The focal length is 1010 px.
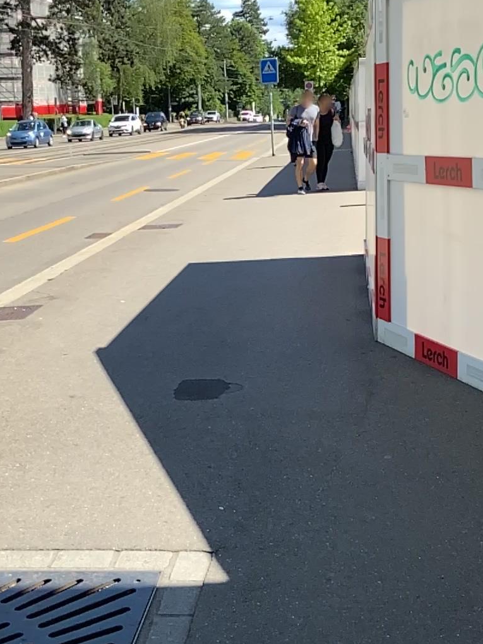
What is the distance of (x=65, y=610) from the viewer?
9.91 ft

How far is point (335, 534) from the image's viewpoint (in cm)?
340

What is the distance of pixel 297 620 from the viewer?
2846 mm

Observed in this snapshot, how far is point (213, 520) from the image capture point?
3.60 m

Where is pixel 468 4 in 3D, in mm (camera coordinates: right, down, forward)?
(1054, -1476, 4692)

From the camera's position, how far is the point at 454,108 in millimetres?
4954

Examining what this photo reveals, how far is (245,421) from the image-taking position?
470cm

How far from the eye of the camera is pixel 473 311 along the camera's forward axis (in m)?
5.01

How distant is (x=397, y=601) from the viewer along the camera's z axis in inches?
115

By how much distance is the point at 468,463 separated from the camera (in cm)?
400
